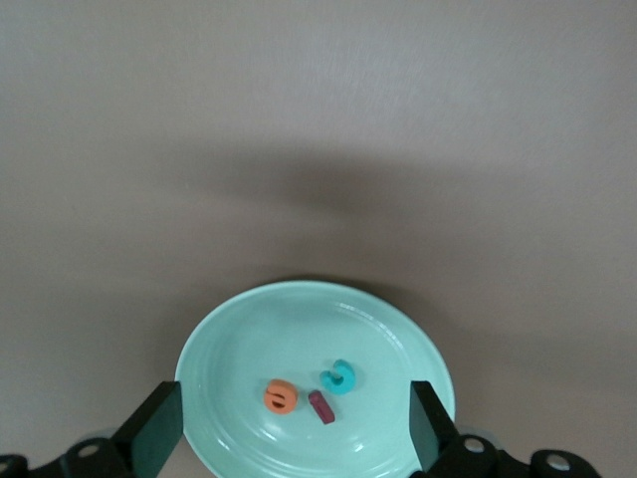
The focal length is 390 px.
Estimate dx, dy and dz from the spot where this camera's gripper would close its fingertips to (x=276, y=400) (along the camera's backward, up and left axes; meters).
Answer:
(-0.120, -0.054, 0.023)

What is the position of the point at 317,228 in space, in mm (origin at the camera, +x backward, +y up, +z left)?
(-257, 10, 3)

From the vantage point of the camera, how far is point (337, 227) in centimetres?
25.5

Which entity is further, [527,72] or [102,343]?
[102,343]

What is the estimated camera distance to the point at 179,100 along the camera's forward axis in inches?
9.45

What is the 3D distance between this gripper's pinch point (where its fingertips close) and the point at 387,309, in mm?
98

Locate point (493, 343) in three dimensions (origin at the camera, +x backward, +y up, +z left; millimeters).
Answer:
(-270, -70, -121)

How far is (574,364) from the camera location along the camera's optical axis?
27.0cm

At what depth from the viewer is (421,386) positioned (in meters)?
0.141

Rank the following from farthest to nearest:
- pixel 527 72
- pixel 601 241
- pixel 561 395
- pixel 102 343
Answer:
pixel 102 343 → pixel 561 395 → pixel 601 241 → pixel 527 72

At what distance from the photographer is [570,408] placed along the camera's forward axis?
0.919 feet

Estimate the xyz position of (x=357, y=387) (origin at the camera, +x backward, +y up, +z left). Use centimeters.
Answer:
(-28.4, -10.6, -2.7)

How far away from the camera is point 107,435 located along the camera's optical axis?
1.060 ft

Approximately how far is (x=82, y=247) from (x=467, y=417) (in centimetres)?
31.1

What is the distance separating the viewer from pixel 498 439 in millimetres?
293

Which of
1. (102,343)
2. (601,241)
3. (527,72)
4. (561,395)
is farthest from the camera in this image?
(102,343)

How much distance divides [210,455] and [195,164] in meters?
0.217

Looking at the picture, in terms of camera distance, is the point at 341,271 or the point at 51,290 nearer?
the point at 341,271

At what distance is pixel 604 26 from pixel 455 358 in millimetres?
220

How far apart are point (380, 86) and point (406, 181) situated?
2.34 inches

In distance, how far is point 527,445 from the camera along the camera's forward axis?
29.3 centimetres

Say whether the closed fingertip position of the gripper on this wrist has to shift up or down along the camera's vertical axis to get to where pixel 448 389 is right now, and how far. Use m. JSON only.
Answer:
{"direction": "down", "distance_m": 0.035}

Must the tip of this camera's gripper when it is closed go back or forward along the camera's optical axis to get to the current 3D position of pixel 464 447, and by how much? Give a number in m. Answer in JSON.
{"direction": "back", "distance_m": 0.061}

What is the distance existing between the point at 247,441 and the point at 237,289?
12.7cm

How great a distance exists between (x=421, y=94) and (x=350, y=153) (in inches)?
2.12

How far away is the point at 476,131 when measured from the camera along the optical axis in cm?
23.1
